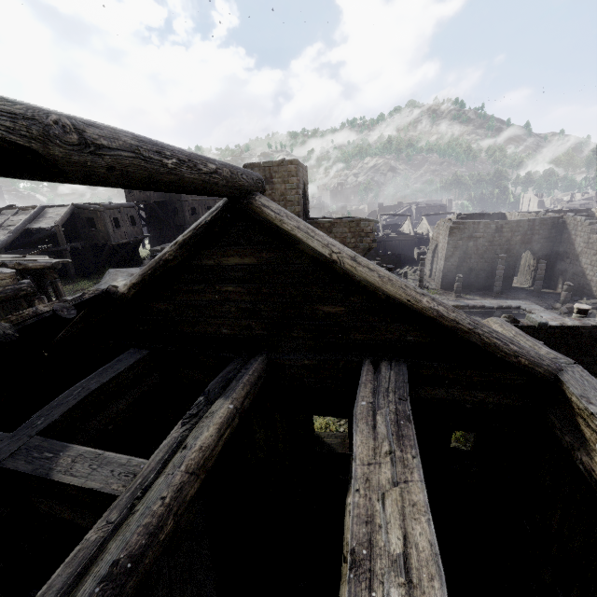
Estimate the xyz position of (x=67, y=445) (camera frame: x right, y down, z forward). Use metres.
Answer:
(-2.54, 1.62, 3.29)

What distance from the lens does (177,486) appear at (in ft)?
9.12

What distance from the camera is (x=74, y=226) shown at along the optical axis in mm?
26766

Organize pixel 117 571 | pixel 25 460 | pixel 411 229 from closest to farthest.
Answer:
pixel 117 571, pixel 25 460, pixel 411 229

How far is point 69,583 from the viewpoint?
6.85ft

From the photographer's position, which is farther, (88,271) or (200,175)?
(88,271)

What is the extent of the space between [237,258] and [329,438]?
392cm

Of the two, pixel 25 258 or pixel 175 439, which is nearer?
pixel 175 439

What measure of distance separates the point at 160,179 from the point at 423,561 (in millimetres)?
3650

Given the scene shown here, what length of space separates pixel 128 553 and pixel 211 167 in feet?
11.8

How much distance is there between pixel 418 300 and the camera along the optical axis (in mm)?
4094

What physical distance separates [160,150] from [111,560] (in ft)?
10.8

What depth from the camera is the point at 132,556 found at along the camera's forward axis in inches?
89.3

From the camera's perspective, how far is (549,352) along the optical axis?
450 centimetres

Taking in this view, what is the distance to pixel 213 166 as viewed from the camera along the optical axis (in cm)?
339

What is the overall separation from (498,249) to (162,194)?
1410 inches

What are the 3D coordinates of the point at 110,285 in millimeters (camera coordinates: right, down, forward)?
(-3262, -219, 5180)

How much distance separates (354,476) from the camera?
266 cm

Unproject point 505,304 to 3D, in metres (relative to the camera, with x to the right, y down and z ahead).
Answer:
(17.52, 0.51, 25.31)

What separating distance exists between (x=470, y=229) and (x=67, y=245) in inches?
1382

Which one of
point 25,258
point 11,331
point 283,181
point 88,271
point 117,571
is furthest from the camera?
point 88,271

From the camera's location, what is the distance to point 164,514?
2.57 metres

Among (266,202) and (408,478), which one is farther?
(266,202)
